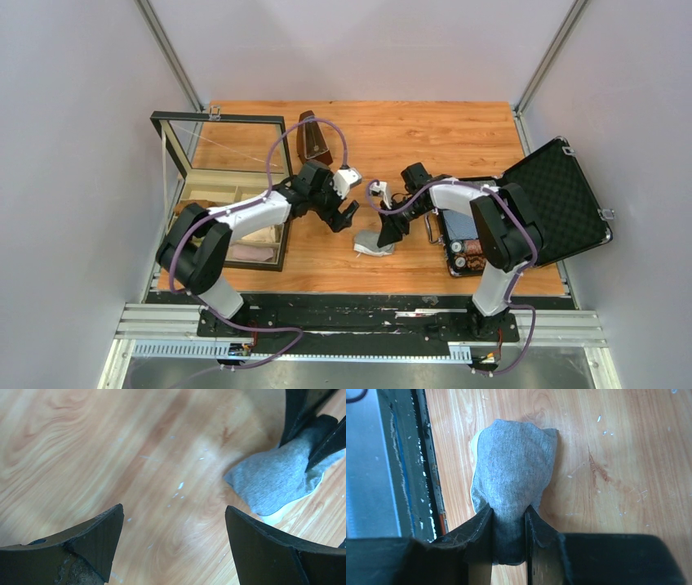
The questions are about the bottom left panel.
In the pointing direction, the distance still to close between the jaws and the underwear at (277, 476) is 3 cm.
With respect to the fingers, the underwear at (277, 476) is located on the right.
